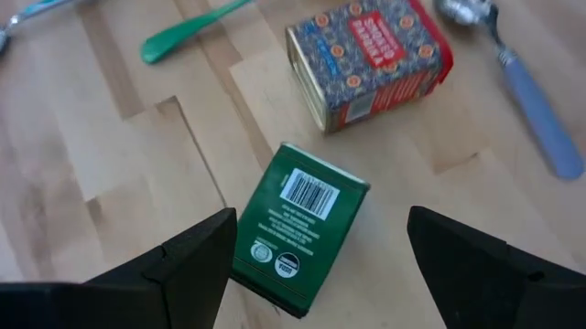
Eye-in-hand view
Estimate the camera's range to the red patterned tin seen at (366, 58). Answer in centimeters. 17.4
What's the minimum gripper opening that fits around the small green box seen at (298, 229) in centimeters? 5.9
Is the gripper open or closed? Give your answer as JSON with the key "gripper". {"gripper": "open"}
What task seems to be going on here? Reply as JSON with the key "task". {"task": "reaching to pick up the green box"}
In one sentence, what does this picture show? A black two-fingered gripper is over a wooden surface with a green box, a patterned tin and some spoon-like utensils on it.
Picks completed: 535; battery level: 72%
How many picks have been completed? 535 picks have been completed.
